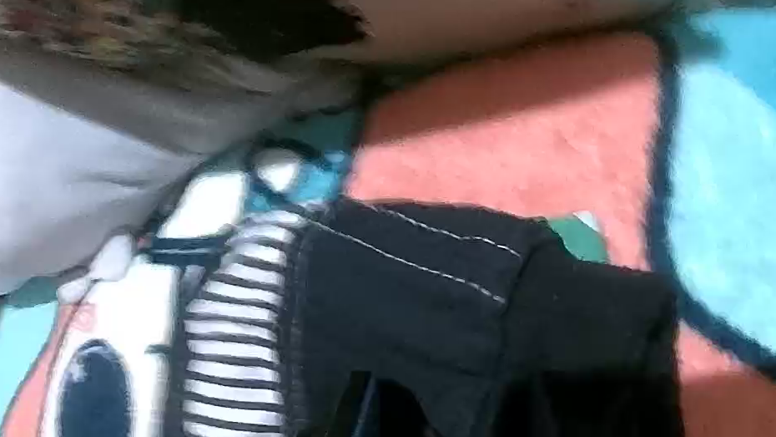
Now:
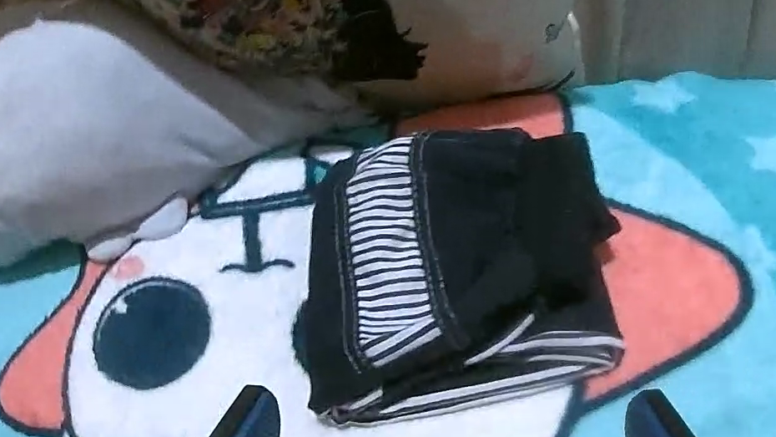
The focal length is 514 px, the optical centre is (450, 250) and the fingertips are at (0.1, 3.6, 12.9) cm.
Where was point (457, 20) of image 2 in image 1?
out of view
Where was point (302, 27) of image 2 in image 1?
[123, 19]
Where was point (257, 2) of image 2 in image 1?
[51, 8]
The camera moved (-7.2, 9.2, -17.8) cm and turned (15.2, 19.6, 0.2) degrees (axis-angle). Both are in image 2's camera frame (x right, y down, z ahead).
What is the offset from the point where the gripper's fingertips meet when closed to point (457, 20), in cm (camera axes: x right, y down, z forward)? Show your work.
Match in image 1: out of view, so can't triangulate
Depth by eye ~ 30.7 cm
Right of the camera ~ 0.4 cm
Down from the camera ~ -14.8 cm
From the fingertips = (right, down, depth) - fingertips = (0.4, -14.8, 30.7) - (0.1, 3.6, 12.9) = (0.3, -18.4, 17.8) cm
Between the fingers? no
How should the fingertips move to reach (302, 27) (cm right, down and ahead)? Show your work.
Match in image 1: (123, 19)
Lens distortion: too large to triangulate
Depth by eye ~ 29.2 cm
Right of the camera ~ -9.4 cm
Down from the camera ~ -14.1 cm
From the fingertips = (right, down, depth) - fingertips = (-9.4, -14.1, 29.2) - (0.1, 3.6, 12.9) = (-9.5, -17.7, 16.3) cm
Between the fingers? no
